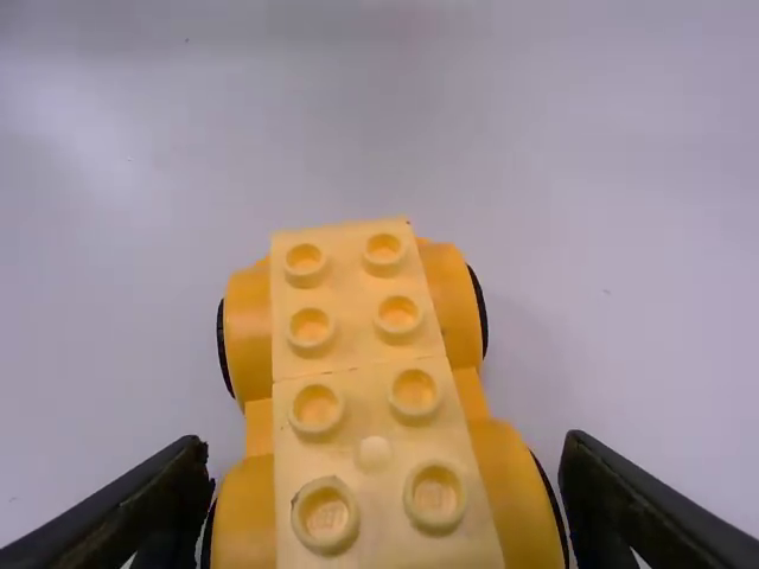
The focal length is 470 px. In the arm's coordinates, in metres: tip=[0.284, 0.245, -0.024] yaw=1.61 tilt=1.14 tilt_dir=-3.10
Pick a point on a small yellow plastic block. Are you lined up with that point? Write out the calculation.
Small yellow plastic block: pixel (377, 486)
Spot straight below the gripper: (384, 460)
Gap right in the image ≈ 0.000 m
Gap up in the image ≈ -0.012 m
Image right, in the arm's axes = (cos(yaw), sin(yaw)) = (cos(1.61), sin(1.61)) = (-0.039, 0.999)
Image up, in the arm's axes = (-sin(yaw), cos(yaw)) = (-0.999, -0.039)
Move = gap right × image right + gap up × image up = 0.000 × (-0.039, 0.999) + (-0.012) × (-0.999, -0.039) = (0.012, 0.000) m
Goal = tip + move = (0.284, 0.245) + (0.012, 0.000) = (0.296, 0.245) m
Distance to move = √(0.012² + 0.000²) = 0.012 m
Lined up (within 0.02 m)? 0.012 < 0.02, so yes
